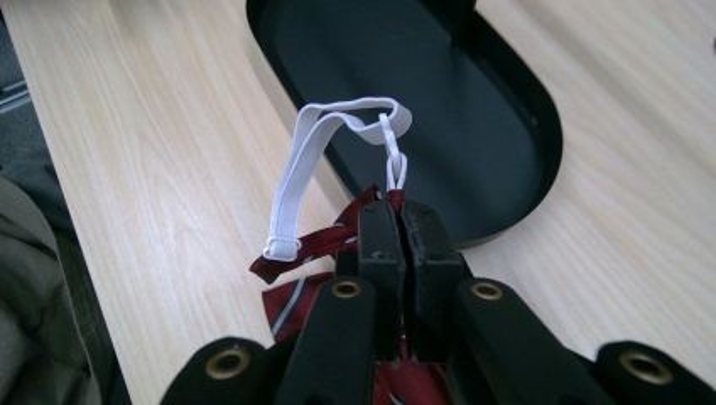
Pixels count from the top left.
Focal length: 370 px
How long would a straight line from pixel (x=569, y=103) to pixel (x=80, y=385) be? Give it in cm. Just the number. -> 45.9
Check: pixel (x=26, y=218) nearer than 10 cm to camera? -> no
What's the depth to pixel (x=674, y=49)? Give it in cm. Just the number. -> 28.7
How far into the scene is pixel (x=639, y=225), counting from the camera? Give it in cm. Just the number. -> 24.7
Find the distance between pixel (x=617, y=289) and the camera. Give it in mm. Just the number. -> 234
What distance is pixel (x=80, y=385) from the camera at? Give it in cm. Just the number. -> 30.7
